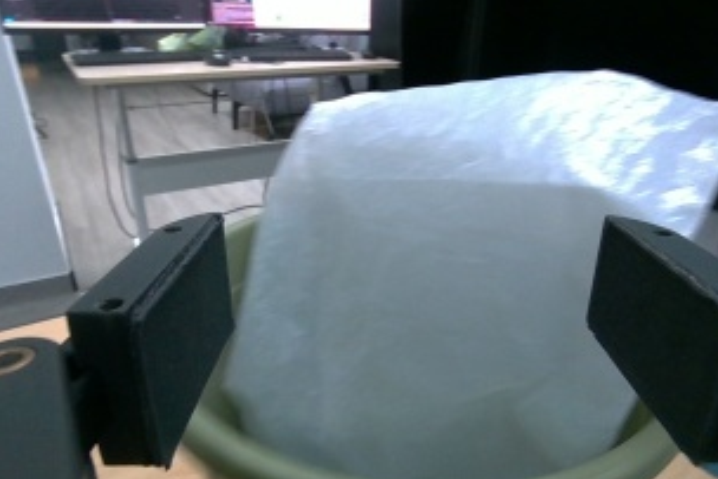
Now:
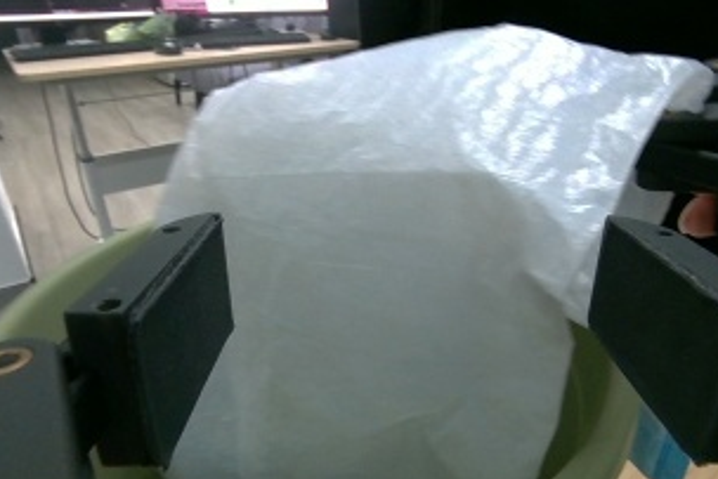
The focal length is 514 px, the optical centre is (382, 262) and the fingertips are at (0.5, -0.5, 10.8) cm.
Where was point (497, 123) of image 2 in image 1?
[599, 150]
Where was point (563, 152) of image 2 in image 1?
[657, 175]
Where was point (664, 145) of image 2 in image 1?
out of view
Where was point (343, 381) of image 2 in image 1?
[440, 356]
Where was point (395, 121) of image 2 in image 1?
[506, 141]
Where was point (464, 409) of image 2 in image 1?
[548, 382]
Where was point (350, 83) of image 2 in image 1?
[464, 108]
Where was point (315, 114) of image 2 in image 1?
[430, 131]
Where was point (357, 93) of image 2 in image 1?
[470, 116]
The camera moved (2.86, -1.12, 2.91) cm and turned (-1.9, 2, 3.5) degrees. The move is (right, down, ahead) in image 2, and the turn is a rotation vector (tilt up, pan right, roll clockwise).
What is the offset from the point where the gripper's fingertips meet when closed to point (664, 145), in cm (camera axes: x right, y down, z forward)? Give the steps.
Same point in image 1: out of view, so can't triangulate
Depth by eye ≈ 13.9 cm
Right of the camera = (x − centre x) × depth ÷ focal length = (664 − 382) × 13.9 ÷ 514 = 7.6 cm
Down from the camera = (y − centre y) × depth ÷ focal length = (145 − 262) × 13.9 ÷ 514 = -3.2 cm
Offset = (right, down, depth) − fingertips = (7.6, -3.2, 13.9) − (0.5, -0.5, 10.8) = (7.1, -2.7, 3.1) cm
Would closing now pinch that exact spot? no
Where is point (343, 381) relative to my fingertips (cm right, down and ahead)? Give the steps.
Same point in image 1: (440, 356)
Lens distortion: small
Without the rotation = (440, 356) rotated by (1.9, -2, -3.5) degrees = (427, 335)
Parallax in x = 427 − 343 = 84 px
Pixels from centre = 427 − 382 = 45 px
Depth = (focal length × move right − pixels from centre × move ahead) ÷ parallax = (514 × 2.86 − 45 × 2.91) ÷ 84 = (1470.04 − 130.95) ÷ 84 = 1339.09 ÷ 84 = 15.9 cm
Right of the camera = (x − centre x) × depth ÷ focal length = (343 − 382) × 15.9 ÷ 514 = -1.2 cm
Down from the camera = (y − centre y) × depth ÷ focal length = (381 − 262) × 15.9 ÷ 514 = 3.7 cm
Offset = (right, down, depth) − fingertips = (-1.2, 3.7, 15.9) − (0.5, -0.5, 10.8) = (-1.7, 4.2, 5.1) cm
Would closing now pinch that exact spot? no
